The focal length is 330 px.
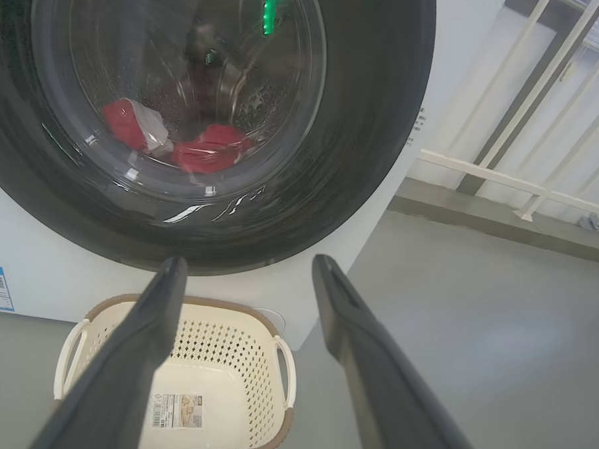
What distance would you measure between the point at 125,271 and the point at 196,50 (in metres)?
0.334

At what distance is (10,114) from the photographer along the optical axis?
30.1 centimetres

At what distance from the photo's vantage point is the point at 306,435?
54.8cm

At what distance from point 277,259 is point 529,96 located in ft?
4.977

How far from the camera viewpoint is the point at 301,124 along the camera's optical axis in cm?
39.4

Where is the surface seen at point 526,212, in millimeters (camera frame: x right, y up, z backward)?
(1075, 54, -1687)

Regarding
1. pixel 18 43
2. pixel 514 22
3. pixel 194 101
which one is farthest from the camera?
pixel 514 22

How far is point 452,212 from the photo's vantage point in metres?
1.565

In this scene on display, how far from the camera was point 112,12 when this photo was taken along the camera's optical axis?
349 millimetres

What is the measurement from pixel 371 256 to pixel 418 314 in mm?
247

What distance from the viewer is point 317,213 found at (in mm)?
403

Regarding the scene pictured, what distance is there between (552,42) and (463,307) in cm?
112.1

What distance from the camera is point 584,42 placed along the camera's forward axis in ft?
4.392

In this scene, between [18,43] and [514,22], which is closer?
[18,43]

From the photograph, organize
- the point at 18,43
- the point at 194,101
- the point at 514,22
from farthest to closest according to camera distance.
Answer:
the point at 514,22 → the point at 194,101 → the point at 18,43

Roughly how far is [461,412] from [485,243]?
990mm

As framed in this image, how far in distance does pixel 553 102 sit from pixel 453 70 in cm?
143.2

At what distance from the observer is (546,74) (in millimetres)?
1395

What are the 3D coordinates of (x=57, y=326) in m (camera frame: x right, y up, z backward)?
(-0.444, -0.189, -0.526)

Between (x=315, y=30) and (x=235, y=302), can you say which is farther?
(x=235, y=302)

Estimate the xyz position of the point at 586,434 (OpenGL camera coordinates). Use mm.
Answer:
(667, -488, -791)

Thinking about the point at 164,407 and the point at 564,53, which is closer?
the point at 164,407

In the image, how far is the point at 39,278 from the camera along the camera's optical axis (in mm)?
448
